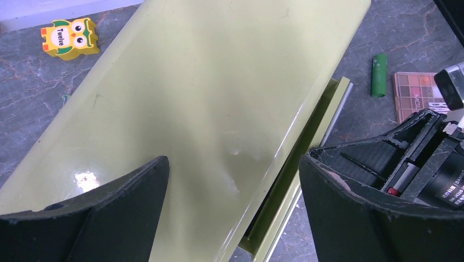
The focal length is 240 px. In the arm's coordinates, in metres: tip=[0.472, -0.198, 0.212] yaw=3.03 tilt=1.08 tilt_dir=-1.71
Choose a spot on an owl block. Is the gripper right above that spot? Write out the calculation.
Owl block: pixel (70, 37)
Spot straight below the gripper: (231, 162)
Offset right in the picture ≈ -0.225 m
Offset up in the picture ≈ 0.188 m
Picture right, in the arm's axes = (cos(yaw), sin(yaw)) = (cos(3.03), sin(3.03)) = (-0.994, 0.111)
Picture up, in the arm's axes = (-sin(yaw), cos(yaw)) = (-0.111, -0.994)
Move = offset right × picture right + offset up × picture up = -0.225 × (-0.994, 0.111) + 0.188 × (-0.111, -0.994) = (0.203, -0.212) m
Target = tip + move = (0.472, -0.198) + (0.203, -0.212) = (0.675, -0.410) m
Length of the move = √(0.203² + (-0.212)²) = 0.294 m
Lined up (within 0.02 m)? 0.294 ≥ 0.02, so no
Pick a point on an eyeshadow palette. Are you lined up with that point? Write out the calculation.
Eyeshadow palette: pixel (418, 95)
Spot straight below the gripper: (231, 162)
Offset right in the picture ≈ 0.304 m
Offset up in the picture ≈ 0.115 m
Picture right, in the arm's axes = (cos(yaw), sin(yaw)) = (cos(3.03), sin(3.03)) = (-0.994, 0.111)
Picture up, in the arm's axes = (-sin(yaw), cos(yaw)) = (-0.111, -0.994)
Move = offset right × picture right + offset up × picture up = 0.304 × (-0.994, 0.111) + 0.115 × (-0.111, -0.994) = (-0.315, -0.081) m
Target = tip + move = (0.472, -0.198) + (-0.315, -0.081) = (0.157, -0.279) m
Length of the move = √((-0.315)² + (-0.081)²) = 0.325 m
Lined up (within 0.02 m)? 0.325 ≥ 0.02, so no
